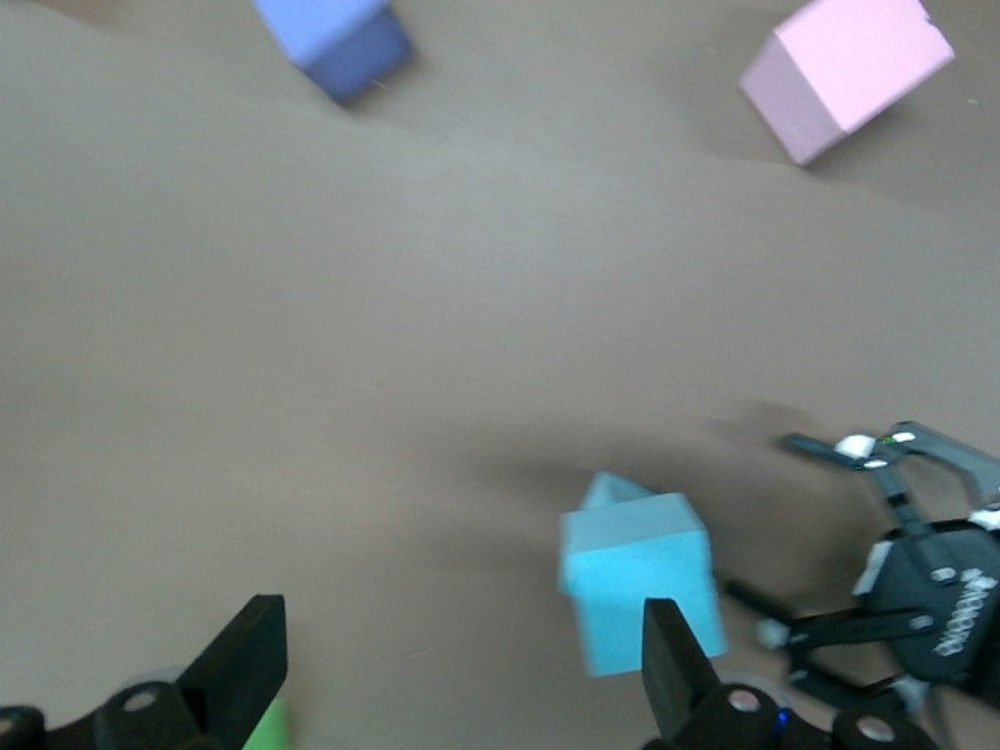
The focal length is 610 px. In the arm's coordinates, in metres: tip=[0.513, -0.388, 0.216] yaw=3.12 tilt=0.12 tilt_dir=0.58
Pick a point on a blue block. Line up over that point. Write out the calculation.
Blue block: at (633, 547)
Where the gripper would land: (523, 424)
Offset right in the image ~ 0.057 m
Offset up in the image ~ -0.030 m
Image right, in the arm's axes = (cos(yaw), sin(yaw)) = (cos(3.12), sin(3.12)) = (-1.000, 0.022)
Image up, in the arm's axes = (-sin(yaw), cos(yaw)) = (-0.022, -1.000)
Move = offset right * image right + offset up * image up = 0.057 * (-1.000, 0.022) + (-0.030) * (-0.022, -1.000) = (-0.056, 0.031) m
Goal = tip + move = (0.513, -0.388) + (-0.056, 0.031) = (0.457, -0.357) m
Length of the move = sqrt((-0.056)**2 + 0.031**2) = 0.064 m
Lined up before moving (within 0.02 m)? 0.064 >= 0.02, so no
